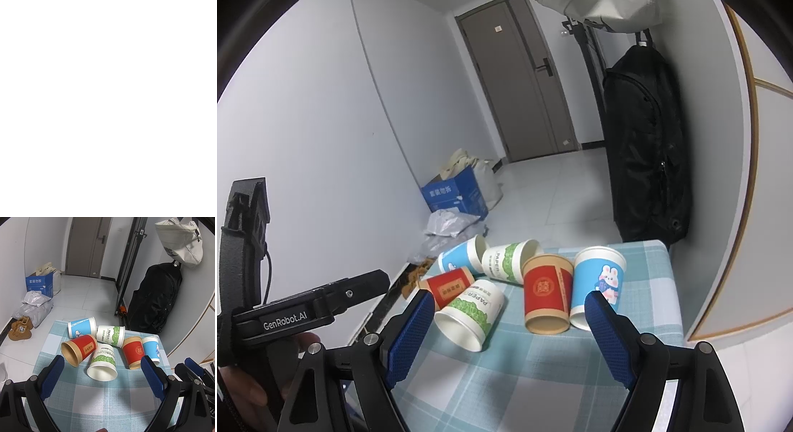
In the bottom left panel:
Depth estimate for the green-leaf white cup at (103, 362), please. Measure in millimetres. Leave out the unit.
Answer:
200
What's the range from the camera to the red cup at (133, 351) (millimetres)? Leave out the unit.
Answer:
255
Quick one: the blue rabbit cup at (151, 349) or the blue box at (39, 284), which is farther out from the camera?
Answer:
blue box
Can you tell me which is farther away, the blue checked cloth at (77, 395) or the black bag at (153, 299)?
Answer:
black bag
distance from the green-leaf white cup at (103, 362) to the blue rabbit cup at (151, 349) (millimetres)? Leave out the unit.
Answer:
154
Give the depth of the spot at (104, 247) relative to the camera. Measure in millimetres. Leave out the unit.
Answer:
1688
